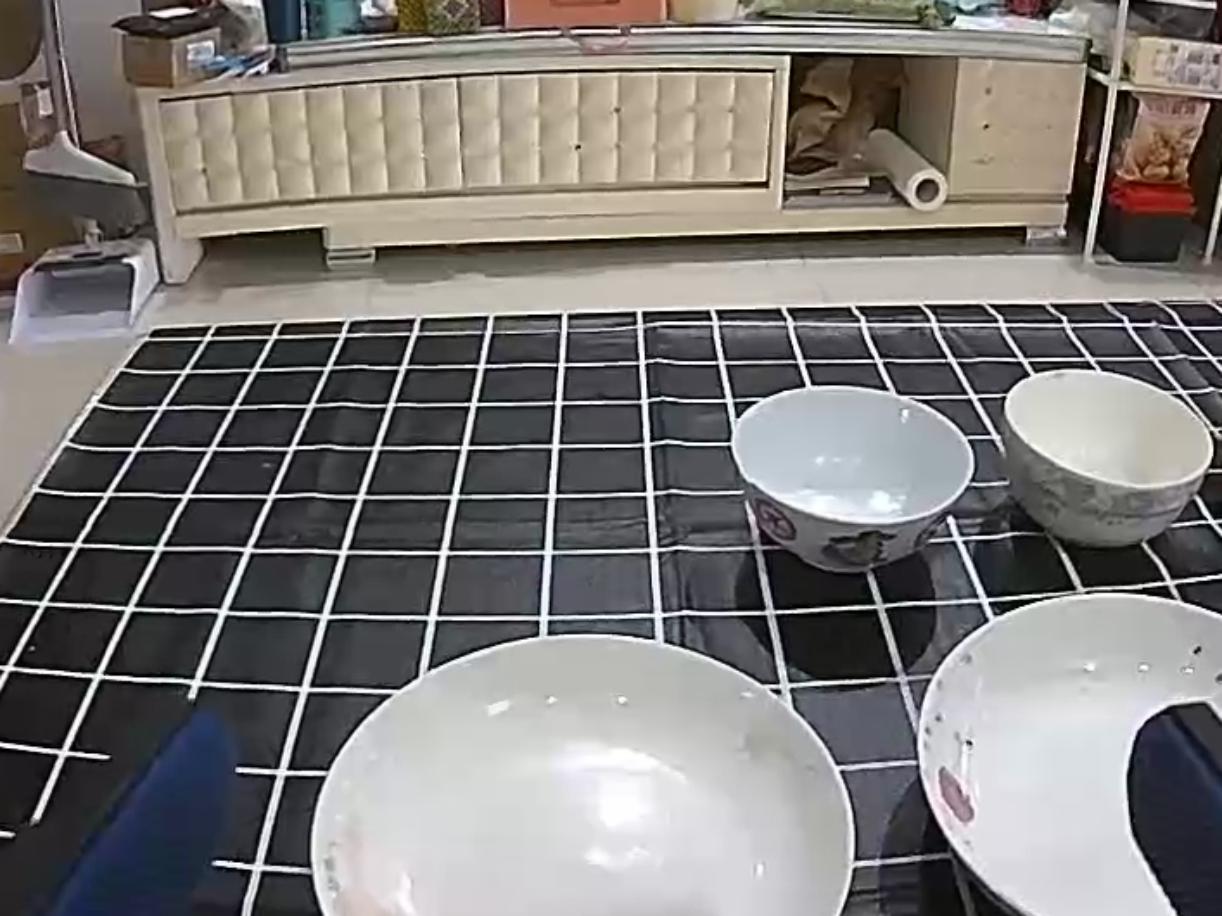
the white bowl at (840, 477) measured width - 10.7 cm
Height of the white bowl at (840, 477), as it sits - 5.2 cm
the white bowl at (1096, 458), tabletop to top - 5.6 cm
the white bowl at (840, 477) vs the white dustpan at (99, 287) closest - the white bowl
